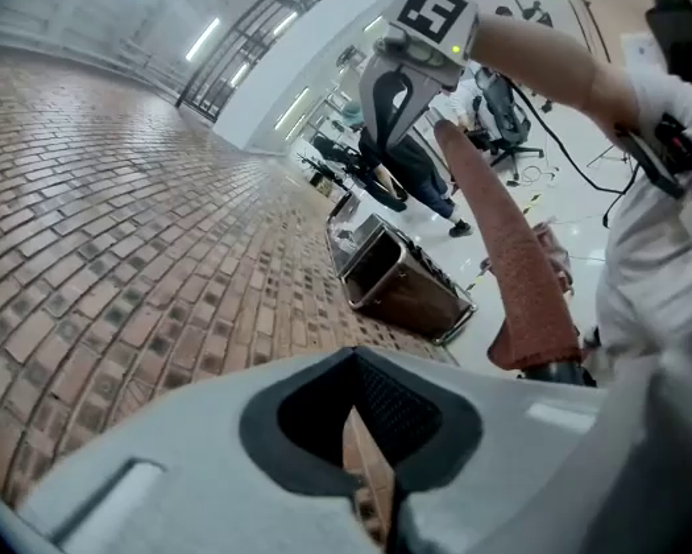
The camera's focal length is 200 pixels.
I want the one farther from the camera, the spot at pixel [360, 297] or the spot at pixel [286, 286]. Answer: the spot at pixel [360, 297]
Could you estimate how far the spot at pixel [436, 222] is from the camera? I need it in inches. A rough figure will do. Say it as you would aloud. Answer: ninety-two inches
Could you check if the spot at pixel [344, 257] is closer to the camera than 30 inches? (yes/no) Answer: no
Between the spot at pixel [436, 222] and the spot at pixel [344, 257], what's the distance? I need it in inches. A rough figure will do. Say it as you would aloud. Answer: sixty-four inches
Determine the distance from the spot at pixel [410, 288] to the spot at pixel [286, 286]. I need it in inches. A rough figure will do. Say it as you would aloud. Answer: twenty-five inches
